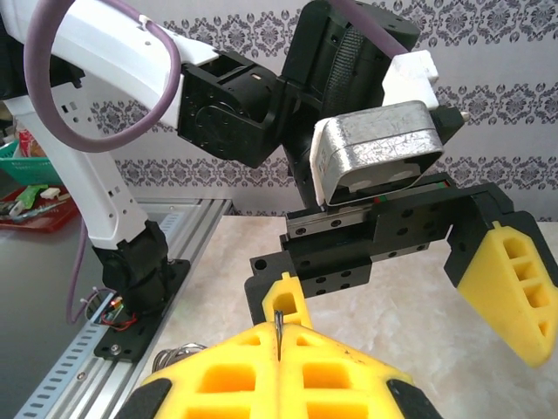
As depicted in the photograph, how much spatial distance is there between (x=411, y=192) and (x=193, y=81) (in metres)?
0.164

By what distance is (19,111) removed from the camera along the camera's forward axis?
341 millimetres

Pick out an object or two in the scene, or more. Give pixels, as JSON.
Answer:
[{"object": "thin wire", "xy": [278, 326]}]

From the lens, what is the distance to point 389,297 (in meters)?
0.517

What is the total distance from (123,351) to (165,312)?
0.080 metres

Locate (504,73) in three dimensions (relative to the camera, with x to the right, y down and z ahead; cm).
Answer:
(37.4, -23.1, 56.3)

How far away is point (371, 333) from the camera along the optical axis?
18.42 inches

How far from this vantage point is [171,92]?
248 mm

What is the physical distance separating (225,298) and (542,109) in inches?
24.57

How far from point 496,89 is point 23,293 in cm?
88.9

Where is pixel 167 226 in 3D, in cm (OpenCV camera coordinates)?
(-23.5, 2.8, 72.4)

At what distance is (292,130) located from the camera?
10.22 inches

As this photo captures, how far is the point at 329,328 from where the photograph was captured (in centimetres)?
48.1

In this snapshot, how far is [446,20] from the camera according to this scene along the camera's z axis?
0.535 m

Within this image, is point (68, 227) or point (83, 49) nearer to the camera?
point (83, 49)

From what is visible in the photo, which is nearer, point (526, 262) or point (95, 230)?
point (526, 262)

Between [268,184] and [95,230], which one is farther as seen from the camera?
[268,184]

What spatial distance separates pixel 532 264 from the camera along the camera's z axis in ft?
0.532
